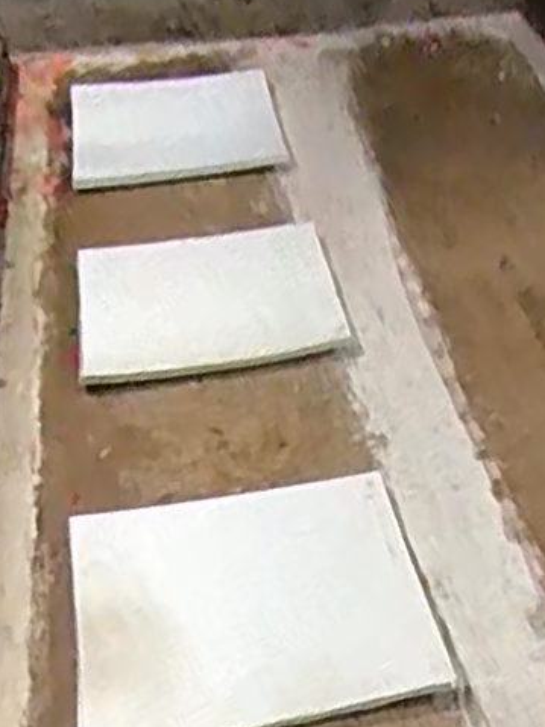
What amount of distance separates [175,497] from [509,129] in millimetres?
696

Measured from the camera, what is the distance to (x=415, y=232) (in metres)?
1.07

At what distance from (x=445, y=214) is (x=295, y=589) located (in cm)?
53.3

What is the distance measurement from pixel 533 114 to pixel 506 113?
0.112 ft

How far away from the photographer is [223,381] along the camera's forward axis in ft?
3.00

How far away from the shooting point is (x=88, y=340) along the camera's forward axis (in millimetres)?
936

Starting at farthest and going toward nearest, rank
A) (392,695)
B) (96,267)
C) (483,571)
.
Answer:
(96,267) > (483,571) > (392,695)

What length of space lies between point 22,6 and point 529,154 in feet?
3.83

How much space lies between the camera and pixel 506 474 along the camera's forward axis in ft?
2.71

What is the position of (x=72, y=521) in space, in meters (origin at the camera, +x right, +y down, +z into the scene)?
(-0.165, 0.130, 0.773)

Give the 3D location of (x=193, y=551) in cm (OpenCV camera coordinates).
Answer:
(-6.4, 15.1, 75.9)

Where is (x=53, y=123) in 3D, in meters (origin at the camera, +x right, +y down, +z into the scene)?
(-0.283, -0.310, 1.211)

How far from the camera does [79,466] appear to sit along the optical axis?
0.84 metres

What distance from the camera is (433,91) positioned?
127.5 cm

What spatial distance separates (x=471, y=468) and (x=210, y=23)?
1.37 meters

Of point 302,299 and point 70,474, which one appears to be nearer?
point 70,474

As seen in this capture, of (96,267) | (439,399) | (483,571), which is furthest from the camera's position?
(96,267)

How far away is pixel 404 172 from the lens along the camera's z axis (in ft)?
3.82

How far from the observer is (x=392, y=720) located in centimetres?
66.8

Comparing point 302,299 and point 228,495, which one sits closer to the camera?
point 228,495

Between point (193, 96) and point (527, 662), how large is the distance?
81.3cm

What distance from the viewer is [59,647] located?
0.71 metres

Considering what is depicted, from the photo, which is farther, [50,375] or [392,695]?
[50,375]
